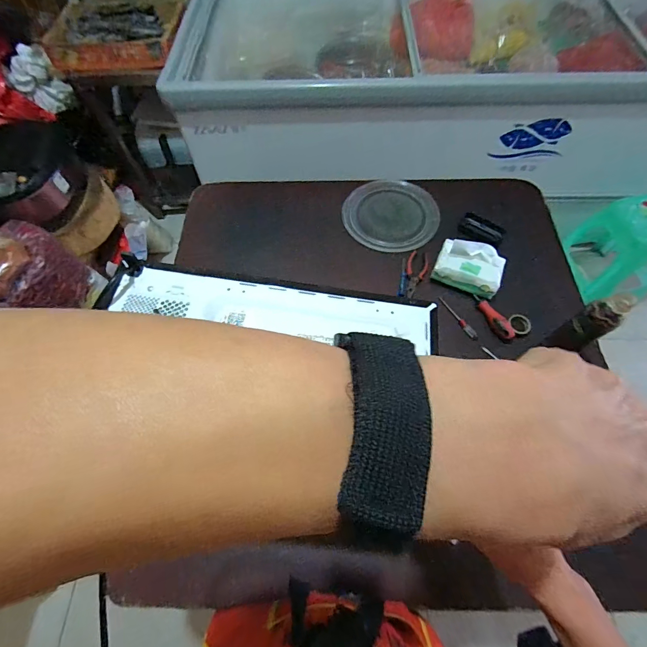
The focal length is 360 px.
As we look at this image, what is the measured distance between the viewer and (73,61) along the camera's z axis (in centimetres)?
142.5

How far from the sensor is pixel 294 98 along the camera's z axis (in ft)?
4.72

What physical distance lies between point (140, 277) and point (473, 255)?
0.65 m

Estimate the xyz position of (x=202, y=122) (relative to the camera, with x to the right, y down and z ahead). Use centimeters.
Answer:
(-45.2, -75.3, 133.6)

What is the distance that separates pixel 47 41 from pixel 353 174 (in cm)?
132.4

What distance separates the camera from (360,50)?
176.7 cm

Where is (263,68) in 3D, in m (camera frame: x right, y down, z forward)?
(-0.311, -1.327, 1.855)

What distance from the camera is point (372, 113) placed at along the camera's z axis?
5.030 feet

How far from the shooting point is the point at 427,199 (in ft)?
3.05

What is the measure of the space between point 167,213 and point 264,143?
79.5cm

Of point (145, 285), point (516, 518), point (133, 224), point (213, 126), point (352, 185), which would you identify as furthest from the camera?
point (133, 224)

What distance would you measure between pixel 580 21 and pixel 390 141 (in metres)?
1.15

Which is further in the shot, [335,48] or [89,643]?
[335,48]

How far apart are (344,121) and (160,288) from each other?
1.40 meters

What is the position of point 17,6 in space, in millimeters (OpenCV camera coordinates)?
(-1291, -1336, 1503)

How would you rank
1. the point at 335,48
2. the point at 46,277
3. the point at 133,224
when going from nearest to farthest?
1. the point at 46,277
2. the point at 133,224
3. the point at 335,48

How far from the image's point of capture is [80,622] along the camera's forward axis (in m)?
1.14

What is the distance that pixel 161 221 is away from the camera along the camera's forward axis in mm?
2002

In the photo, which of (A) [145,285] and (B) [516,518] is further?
(A) [145,285]

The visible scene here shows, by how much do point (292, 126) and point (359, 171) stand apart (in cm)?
36.9

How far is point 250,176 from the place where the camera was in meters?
1.59

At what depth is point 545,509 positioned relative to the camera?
108 mm
